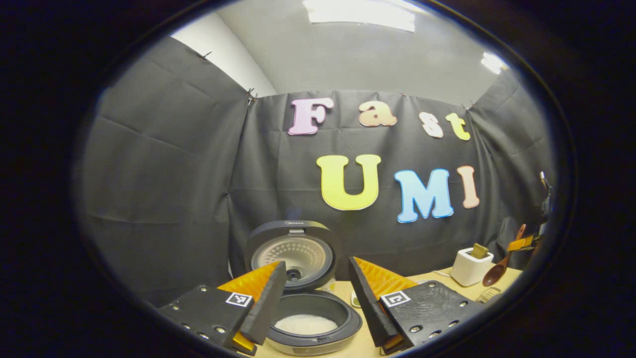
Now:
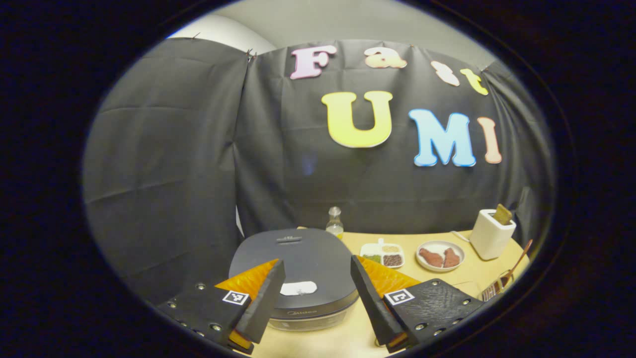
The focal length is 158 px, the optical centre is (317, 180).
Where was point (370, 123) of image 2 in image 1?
[360, 187]
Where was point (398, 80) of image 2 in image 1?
[387, 139]
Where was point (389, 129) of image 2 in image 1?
[376, 193]
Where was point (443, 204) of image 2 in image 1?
[424, 251]
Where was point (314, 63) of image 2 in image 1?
[311, 119]
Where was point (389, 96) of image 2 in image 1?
[378, 160]
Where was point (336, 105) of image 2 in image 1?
[329, 169]
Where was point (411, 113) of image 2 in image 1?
[397, 175]
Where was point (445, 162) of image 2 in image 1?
[425, 216]
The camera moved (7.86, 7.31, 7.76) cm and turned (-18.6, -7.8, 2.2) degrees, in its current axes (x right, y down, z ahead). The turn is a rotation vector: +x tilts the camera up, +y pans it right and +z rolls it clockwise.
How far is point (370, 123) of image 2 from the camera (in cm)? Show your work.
Match in image 1: (360, 187)
Lens distortion: too large to triangulate
Depth by eye: about 68.0 cm
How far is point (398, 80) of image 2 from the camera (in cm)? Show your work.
Match in image 1: (387, 139)
Lens distortion: too large to triangulate
Depth by eye: about 59.9 cm
